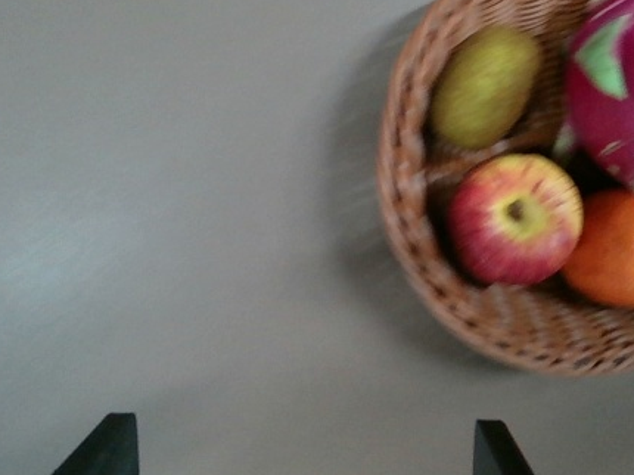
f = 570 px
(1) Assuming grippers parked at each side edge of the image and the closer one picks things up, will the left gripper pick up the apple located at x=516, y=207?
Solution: no
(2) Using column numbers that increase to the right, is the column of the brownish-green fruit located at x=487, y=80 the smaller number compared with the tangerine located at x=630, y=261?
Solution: yes
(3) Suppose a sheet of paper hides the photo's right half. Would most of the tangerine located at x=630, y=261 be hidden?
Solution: yes
